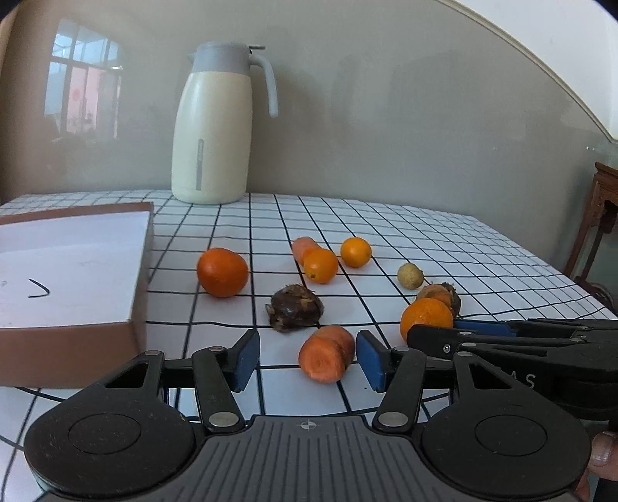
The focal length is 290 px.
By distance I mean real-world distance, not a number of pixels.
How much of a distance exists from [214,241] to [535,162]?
37.44 inches

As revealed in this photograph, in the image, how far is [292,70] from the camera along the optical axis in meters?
0.467

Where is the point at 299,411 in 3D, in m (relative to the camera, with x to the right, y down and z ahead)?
(-0.006, 0.080, 0.145)

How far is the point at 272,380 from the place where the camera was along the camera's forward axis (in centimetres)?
16.3

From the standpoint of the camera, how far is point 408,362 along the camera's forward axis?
0.091 m

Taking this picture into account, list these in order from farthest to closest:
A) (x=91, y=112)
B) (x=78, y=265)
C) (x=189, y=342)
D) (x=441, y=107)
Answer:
(x=441, y=107), (x=91, y=112), (x=78, y=265), (x=189, y=342)

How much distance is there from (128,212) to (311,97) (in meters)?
0.409

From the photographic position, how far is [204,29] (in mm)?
389

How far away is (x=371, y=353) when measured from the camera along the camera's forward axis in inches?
4.44

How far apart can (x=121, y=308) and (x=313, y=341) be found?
15.1 centimetres

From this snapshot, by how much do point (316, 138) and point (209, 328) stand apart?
46.6 cm

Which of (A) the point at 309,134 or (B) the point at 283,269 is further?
(A) the point at 309,134

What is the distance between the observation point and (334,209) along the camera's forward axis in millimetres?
514

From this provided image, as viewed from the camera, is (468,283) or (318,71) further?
(318,71)

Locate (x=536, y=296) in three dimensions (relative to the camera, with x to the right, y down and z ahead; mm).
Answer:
(319, 41, 312)

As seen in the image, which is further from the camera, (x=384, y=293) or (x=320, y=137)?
(x=320, y=137)

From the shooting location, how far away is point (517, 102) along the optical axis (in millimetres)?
566

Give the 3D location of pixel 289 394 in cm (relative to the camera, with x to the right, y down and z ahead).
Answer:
(-1.1, 7.3, 15.6)

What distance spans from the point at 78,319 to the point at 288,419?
197 millimetres

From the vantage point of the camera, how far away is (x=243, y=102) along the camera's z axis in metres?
0.401

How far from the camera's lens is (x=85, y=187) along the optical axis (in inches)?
18.44

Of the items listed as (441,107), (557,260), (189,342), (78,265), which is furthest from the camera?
(557,260)

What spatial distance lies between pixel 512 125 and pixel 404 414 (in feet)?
2.904
